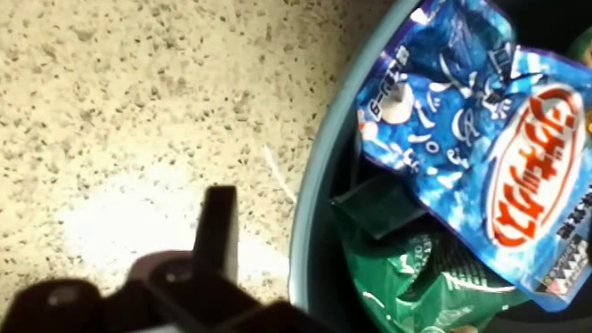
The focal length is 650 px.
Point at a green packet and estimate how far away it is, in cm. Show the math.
Position in the image: (433, 294)
Endpoints: (370, 315), (447, 230)
Size in the image = √((447 - 370)² + (315 - 230)²) = 115 px
Physical size ≈ 4.6 cm
Distance from the camera = focal length · physical size / size in the image = 650 · 4.6 / 115 = 26.0 cm
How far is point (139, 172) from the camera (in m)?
0.328
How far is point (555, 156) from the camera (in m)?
0.244
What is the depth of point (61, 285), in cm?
10.7
